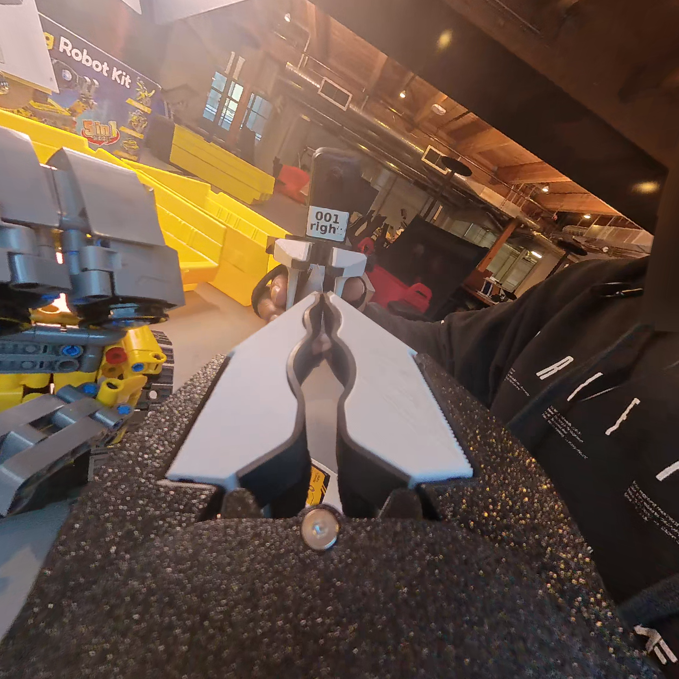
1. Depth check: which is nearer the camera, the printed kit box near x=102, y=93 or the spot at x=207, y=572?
The spot at x=207, y=572
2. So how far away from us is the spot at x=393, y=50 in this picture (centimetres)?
314.2 centimetres
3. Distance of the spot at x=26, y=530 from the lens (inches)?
6.1 inches
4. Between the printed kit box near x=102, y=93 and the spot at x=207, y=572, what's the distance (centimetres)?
72.0 centimetres
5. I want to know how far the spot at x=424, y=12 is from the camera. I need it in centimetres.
299.6 centimetres
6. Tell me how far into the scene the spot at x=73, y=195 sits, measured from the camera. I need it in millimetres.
102 millimetres
